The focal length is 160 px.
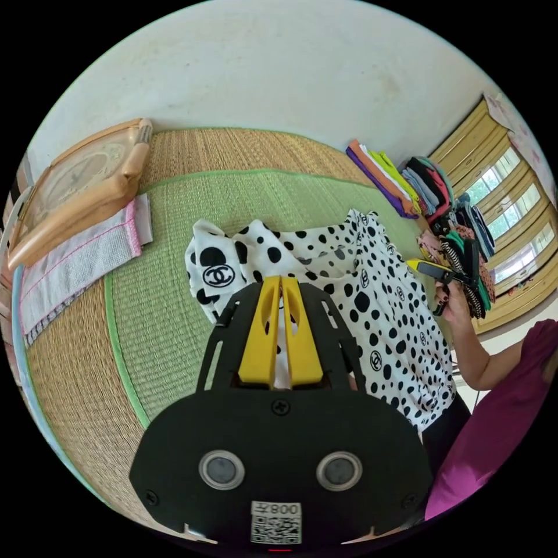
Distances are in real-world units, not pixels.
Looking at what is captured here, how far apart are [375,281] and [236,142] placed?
52.8 cm

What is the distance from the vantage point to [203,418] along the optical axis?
41 mm

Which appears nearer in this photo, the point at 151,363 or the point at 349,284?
the point at 151,363

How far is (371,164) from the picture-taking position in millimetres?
595

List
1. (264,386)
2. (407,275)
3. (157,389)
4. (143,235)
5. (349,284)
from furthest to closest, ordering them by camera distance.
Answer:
(407,275) > (349,284) > (143,235) > (157,389) > (264,386)

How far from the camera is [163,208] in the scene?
218 millimetres

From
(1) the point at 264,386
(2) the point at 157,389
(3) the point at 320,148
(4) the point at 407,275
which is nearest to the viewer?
(1) the point at 264,386

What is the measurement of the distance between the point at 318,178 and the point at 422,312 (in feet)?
1.665

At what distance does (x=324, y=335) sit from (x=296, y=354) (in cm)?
1.8

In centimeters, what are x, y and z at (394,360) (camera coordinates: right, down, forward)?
(23.5, 15.9, 26.4)

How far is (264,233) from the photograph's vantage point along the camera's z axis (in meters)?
0.243

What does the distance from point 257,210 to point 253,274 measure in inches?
5.68

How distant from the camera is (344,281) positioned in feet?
0.920

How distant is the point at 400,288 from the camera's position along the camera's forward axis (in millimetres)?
374

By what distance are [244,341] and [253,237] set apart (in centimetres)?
19.1

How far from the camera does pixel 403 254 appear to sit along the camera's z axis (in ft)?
1.540

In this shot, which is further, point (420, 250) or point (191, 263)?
point (420, 250)

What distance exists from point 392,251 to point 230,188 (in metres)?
0.449

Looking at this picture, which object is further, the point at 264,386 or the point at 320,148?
the point at 320,148

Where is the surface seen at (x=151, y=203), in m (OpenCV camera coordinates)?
(-0.228, -0.141, 0.212)

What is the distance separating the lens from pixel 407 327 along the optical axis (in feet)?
1.095

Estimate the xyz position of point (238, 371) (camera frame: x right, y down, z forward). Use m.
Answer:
(-0.018, 0.038, 0.063)

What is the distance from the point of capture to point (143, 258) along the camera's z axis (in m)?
0.184
